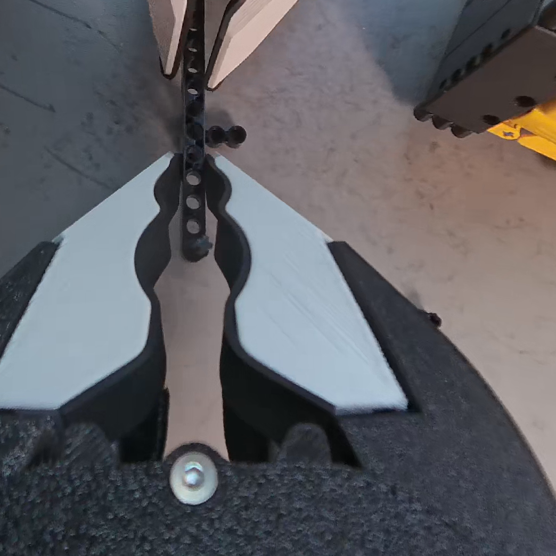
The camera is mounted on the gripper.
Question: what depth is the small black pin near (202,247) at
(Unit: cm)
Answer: about 14.3 cm

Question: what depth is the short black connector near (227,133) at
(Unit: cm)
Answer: about 16.2 cm

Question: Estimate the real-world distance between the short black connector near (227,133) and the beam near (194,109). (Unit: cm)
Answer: about 2.2 cm

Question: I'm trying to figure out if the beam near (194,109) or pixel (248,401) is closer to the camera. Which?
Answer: pixel (248,401)

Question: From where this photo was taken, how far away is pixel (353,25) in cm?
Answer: about 17.7 cm

